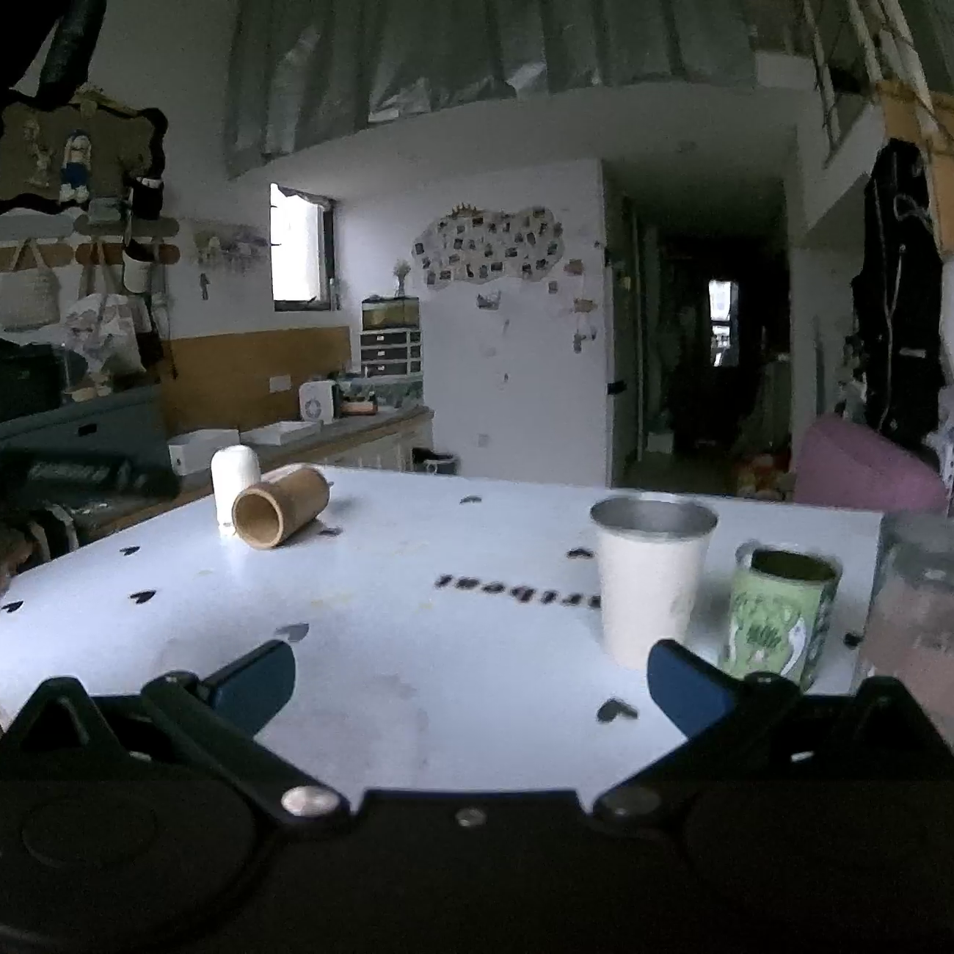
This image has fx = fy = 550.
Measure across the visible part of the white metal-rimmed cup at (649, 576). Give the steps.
Real size: about 11.5 cm
Edges: (642, 672), (655, 500)
Apparent size = sqrt((655 - 642)^2 + (672 - 500)^2) = 172 px
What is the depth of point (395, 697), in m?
0.32
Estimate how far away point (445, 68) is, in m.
1.65
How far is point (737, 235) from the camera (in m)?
3.70
